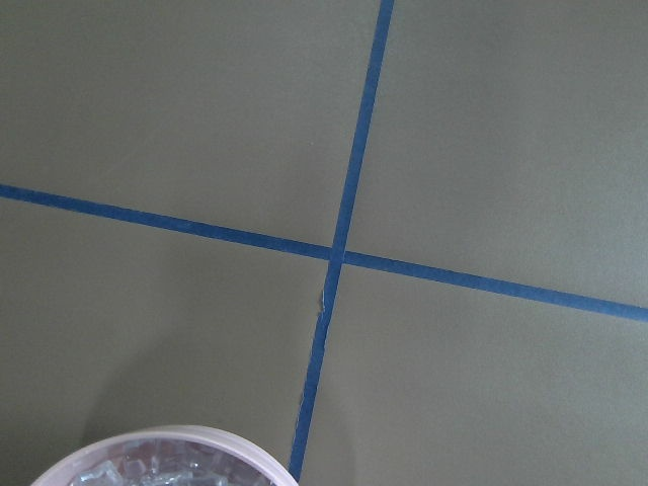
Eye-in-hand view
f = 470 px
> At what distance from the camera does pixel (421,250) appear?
35.8 centimetres
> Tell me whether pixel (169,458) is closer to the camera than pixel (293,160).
yep
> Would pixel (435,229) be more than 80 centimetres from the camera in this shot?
nope
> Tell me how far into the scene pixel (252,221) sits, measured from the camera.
36.4 centimetres
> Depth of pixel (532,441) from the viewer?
34.6 centimetres
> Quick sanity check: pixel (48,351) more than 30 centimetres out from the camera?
yep
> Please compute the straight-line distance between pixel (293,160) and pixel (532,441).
27.8 centimetres
